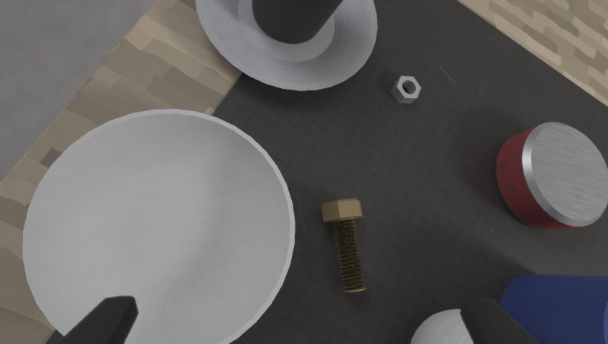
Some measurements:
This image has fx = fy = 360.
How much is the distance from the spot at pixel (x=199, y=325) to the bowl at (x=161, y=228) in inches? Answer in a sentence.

As the crow flies, the spot at pixel (x=199, y=325) to the bowl at (x=161, y=228) is 2.5 in.

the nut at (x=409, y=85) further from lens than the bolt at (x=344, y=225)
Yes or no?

yes

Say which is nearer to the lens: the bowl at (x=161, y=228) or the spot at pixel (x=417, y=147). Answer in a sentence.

In the depth comparison of the bowl at (x=161, y=228) and the spot at pixel (x=417, y=147), the closer one is the bowl at (x=161, y=228).

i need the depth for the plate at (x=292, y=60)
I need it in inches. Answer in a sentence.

The estimated depth of the plate at (x=292, y=60) from the camera is 10.9 in.

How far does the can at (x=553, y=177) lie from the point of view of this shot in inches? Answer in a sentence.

The can at (x=553, y=177) is at a depth of 10.8 in.

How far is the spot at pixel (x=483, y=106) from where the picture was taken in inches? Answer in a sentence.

In this image, the depth of the spot at pixel (x=483, y=106) is roughly 12.6 in.

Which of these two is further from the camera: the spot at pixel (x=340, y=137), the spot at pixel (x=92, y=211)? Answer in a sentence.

Of the spot at pixel (x=340, y=137) and the spot at pixel (x=92, y=211), the more distant from the viewpoint is the spot at pixel (x=340, y=137).

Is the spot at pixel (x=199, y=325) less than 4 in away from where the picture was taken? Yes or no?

no

